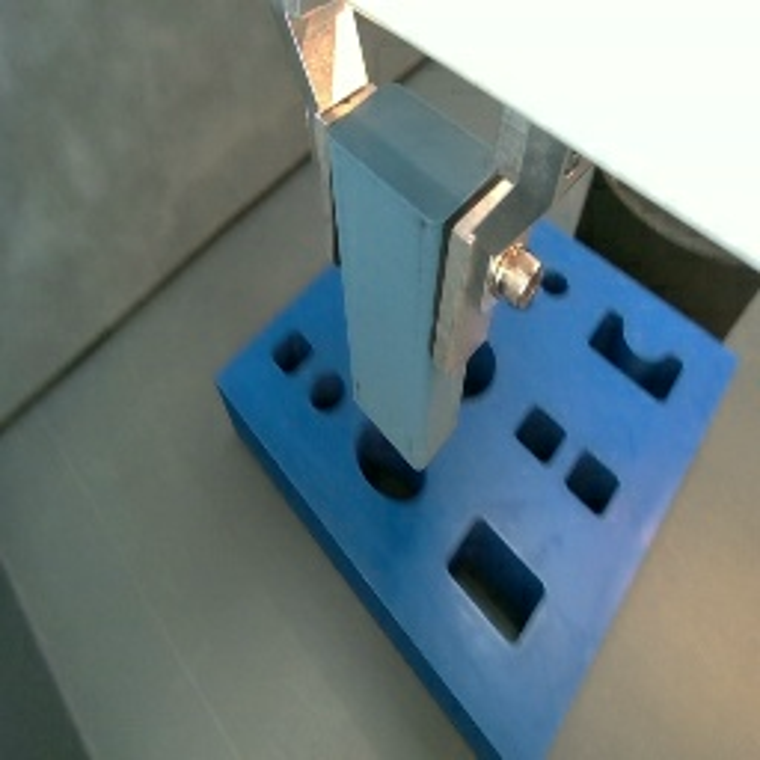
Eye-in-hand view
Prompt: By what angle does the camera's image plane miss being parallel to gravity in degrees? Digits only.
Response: 55

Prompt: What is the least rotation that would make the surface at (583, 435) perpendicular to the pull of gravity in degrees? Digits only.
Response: 1

